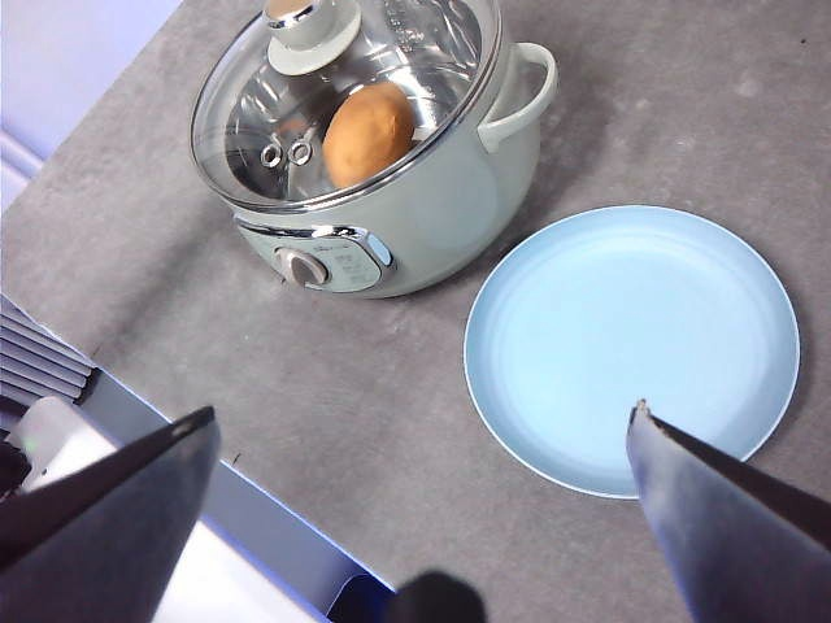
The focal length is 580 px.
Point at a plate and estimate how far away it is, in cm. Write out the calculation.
Pixel: (632, 343)
Edge pixels: (472, 402), (786, 293)
Span in the image = √((786 − 472)² + (402 − 293)²) = 332 px
Actual span ≈ 20.2 cm
Depth = focal length × actual span / span in the image = 580 × 20.2 / 332 = 35.3 cm
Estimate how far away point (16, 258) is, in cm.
69.4
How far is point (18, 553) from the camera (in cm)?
7.3
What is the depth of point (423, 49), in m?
0.47
